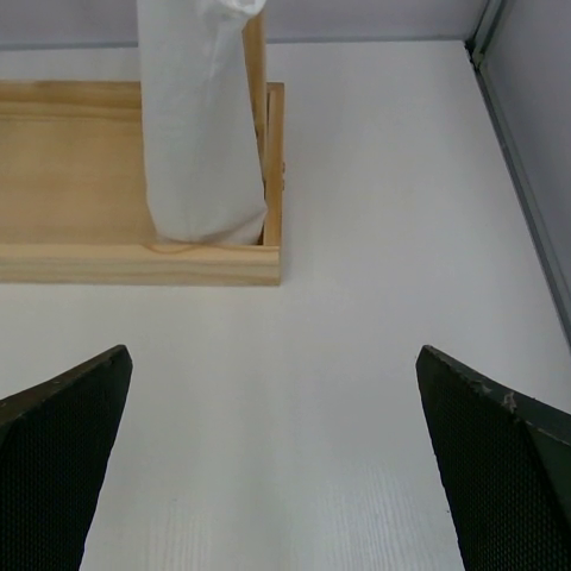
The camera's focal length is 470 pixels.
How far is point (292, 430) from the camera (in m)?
0.407
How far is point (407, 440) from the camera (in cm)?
40.5
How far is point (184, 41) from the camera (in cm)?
22.6
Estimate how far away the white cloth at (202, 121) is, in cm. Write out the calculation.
Real size ≈ 7.0 cm
Edges: (145, 122), (253, 121)
Apparent size = sqrt((253 - 145)^2 + (122 - 121)^2) = 108 px
Distance = focal length * real size / apparent size = 470 * 7.0 / 108 = 30.5 cm
